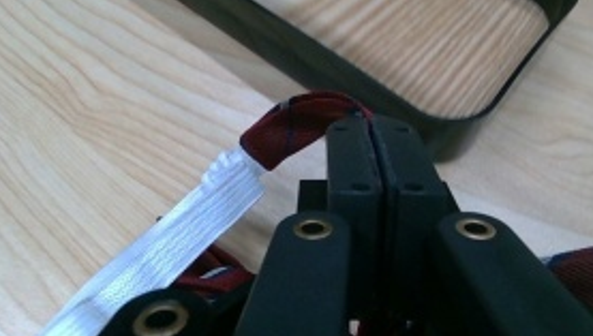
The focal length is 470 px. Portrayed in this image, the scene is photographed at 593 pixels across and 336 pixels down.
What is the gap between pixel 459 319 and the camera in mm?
66

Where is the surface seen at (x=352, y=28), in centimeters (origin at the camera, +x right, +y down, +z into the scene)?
(2.3, -5.8, 18.9)

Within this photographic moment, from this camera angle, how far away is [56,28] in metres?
0.21

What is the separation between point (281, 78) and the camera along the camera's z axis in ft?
0.62

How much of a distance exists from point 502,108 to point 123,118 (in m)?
0.15

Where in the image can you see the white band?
(157,253)

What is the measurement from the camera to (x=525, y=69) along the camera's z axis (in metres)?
0.16

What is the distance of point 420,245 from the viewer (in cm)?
7.9

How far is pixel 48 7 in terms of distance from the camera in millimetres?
216

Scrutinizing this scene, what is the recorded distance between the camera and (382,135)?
98 mm

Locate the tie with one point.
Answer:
(305,118)

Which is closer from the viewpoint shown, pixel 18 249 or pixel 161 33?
pixel 18 249

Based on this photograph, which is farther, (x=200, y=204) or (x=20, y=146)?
(x=20, y=146)

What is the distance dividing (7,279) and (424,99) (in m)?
0.15

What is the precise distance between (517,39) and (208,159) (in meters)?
0.13

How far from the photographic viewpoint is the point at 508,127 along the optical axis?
0.17 meters

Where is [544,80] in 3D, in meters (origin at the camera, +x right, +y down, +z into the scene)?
(0.103, -0.036, 0.184)

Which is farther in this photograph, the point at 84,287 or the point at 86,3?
the point at 86,3

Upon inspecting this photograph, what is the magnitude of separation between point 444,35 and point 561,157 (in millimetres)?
66
